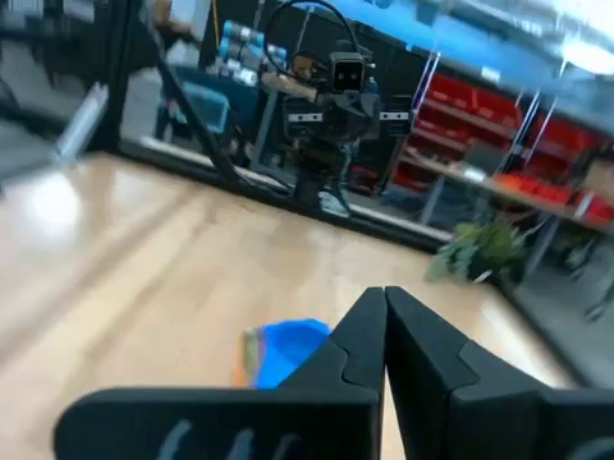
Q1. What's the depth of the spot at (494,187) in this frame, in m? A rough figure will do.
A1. 3.19m

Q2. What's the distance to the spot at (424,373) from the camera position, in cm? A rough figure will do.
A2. 7cm

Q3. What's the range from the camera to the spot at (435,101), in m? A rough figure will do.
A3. 4.13m

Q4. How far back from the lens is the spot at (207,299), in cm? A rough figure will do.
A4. 43cm

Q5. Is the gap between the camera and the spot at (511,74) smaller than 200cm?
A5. No

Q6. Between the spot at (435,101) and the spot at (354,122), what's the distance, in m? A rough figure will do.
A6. 4.00m

